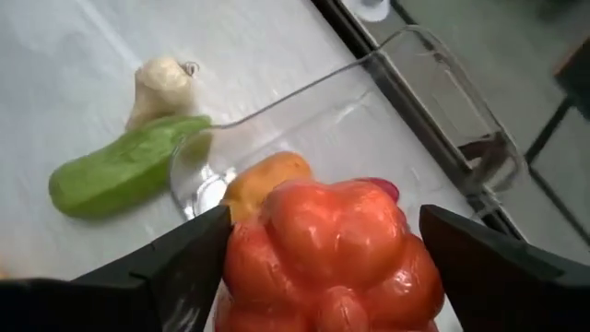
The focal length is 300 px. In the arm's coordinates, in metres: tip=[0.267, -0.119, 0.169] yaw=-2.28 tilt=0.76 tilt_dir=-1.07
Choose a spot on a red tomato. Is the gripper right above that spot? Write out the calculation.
Red tomato: pixel (334, 248)
Where the gripper would land: (326, 219)
Offset right in the picture ≈ -0.009 m, after correcting for the viewing angle (in raw pixels, the point is right of the landing spot)
Offset up in the picture ≈ -0.012 m
Picture right, in the arm's axes = (cos(yaw), sin(yaw)) = (cos(-2.28), sin(-2.28)) = (-0.651, -0.759)
Picture up, in the arm's axes = (-sin(yaw), cos(yaw)) = (0.759, -0.651)
Move = offset right × picture right + offset up × picture up = -0.009 × (-0.651, -0.759) + (-0.012) × (0.759, -0.651) = (-0.003, 0.015) m
New position = tip + move = (0.267, -0.119) + (-0.003, 0.015) = (0.264, -0.104) m
Length of the move = √((-0.003)² + 0.015²) = 0.015 m
Lined up (within 0.02 m)? 0.015 < 0.02, so yes
